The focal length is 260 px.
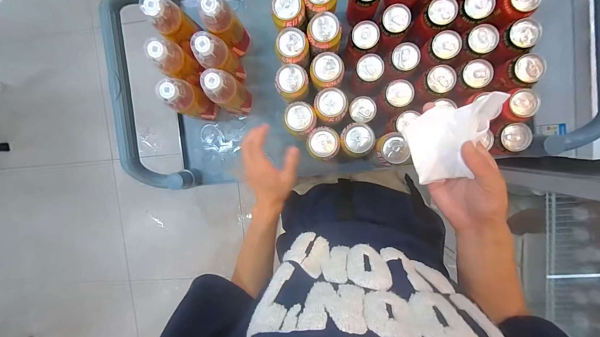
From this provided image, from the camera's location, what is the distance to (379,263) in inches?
12.75

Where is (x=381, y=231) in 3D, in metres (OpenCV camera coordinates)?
(0.134, 0.103, 0.424)

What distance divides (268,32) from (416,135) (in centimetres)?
50.7

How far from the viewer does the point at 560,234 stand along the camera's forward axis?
0.819 metres

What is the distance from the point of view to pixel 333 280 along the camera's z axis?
0.970 feet

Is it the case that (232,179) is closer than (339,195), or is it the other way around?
(339,195)

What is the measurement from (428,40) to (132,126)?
654mm

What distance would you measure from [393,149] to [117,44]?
605 mm

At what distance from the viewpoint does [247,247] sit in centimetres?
45.8

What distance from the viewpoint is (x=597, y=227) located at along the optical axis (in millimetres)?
718

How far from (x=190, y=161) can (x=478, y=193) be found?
619 millimetres

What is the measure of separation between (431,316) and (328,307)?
0.330 ft

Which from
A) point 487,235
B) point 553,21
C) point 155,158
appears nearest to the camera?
point 487,235

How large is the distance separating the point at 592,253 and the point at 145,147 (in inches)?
78.50

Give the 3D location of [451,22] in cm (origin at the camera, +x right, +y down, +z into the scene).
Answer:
(29.6, -28.4, 50.3)

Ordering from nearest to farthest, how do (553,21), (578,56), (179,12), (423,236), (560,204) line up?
(423,236), (179,12), (578,56), (553,21), (560,204)

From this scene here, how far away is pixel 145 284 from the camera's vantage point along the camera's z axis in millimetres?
1755

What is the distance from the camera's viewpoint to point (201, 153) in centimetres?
67.3

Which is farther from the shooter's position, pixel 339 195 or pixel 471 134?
pixel 339 195

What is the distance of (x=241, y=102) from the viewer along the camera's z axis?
1.878 ft

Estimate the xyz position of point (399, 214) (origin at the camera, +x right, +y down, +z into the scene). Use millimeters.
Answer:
(188, 88, 489)

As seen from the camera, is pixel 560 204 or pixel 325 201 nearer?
pixel 325 201

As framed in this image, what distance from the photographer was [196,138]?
0.667 meters
